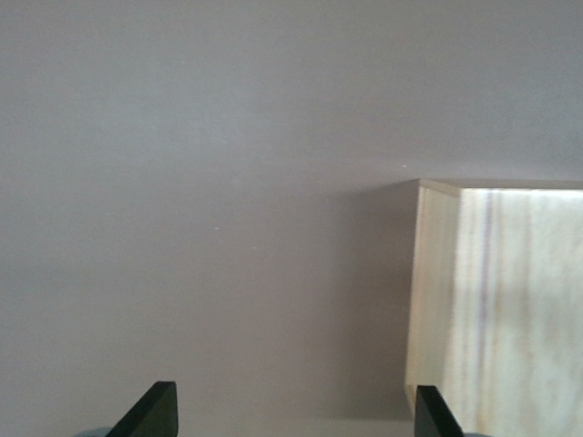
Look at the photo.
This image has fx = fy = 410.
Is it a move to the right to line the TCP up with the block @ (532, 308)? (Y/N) Y
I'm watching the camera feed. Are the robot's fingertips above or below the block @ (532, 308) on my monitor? below
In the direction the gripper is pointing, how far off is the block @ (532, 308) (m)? 0.258
